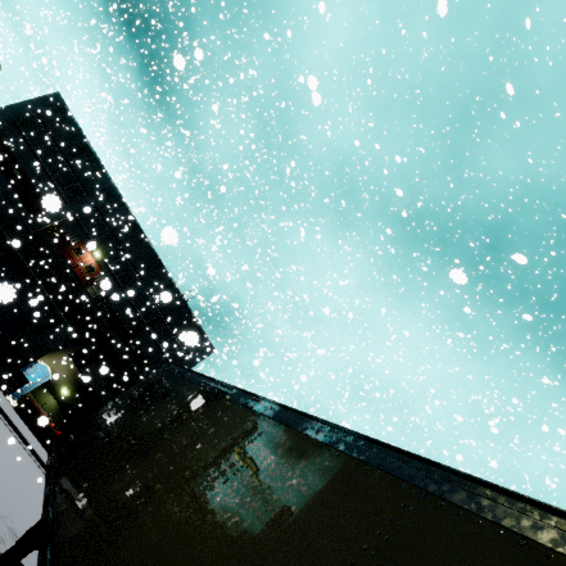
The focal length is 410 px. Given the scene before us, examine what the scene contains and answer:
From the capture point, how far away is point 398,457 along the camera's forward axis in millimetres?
2956

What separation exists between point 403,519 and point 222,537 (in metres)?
1.43

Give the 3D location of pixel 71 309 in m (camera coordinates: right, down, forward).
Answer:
(-16.79, 2.24, 31.93)

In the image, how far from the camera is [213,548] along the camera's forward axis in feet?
9.57

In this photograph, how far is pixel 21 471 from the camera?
14324 mm

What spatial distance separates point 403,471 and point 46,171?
1451 inches

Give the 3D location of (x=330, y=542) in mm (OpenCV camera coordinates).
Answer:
(296, 1642, 2482)

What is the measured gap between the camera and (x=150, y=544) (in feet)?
10.9

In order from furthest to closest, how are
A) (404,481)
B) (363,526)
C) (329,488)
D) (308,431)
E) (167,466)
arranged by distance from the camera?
(167,466)
(308,431)
(329,488)
(404,481)
(363,526)

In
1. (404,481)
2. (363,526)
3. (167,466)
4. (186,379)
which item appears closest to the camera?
(363,526)

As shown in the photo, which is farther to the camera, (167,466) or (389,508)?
(167,466)

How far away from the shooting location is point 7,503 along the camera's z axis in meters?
10.00

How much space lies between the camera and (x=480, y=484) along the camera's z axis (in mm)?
2409

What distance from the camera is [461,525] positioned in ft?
7.16

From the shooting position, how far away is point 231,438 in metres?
4.39

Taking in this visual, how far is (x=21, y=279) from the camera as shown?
23949 millimetres

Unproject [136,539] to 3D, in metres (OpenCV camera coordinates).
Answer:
(-1.32, 2.31, 3.48)

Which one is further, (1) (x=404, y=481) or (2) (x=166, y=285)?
(2) (x=166, y=285)

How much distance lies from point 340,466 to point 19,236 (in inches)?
1356

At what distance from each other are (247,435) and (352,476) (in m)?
1.63

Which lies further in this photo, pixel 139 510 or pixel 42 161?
pixel 42 161

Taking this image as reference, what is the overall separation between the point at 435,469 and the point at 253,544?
137 cm

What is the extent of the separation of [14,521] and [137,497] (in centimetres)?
826
